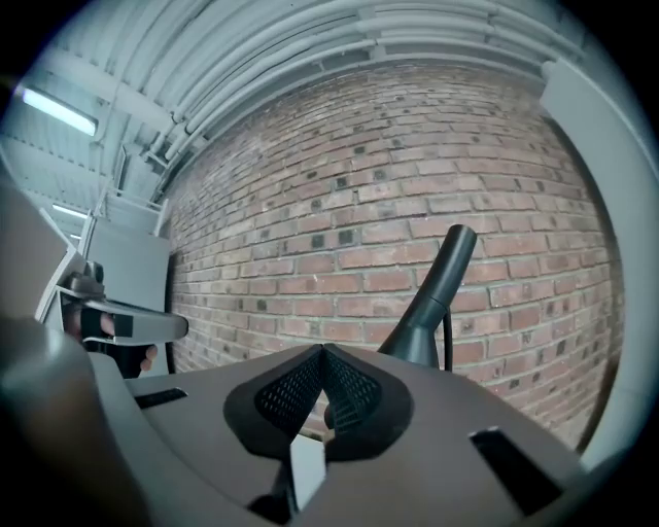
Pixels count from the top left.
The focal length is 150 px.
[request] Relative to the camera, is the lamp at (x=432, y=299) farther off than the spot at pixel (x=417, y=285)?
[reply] No
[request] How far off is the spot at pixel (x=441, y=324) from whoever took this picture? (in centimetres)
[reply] Around 28.6 centimetres
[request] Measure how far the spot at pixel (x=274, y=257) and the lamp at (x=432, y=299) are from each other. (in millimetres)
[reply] Around 430 millimetres
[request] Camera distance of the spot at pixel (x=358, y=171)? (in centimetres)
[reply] Around 41.8 centimetres
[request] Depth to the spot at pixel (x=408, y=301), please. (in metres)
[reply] Around 0.323 metres
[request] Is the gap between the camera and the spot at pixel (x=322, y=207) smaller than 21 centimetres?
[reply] No
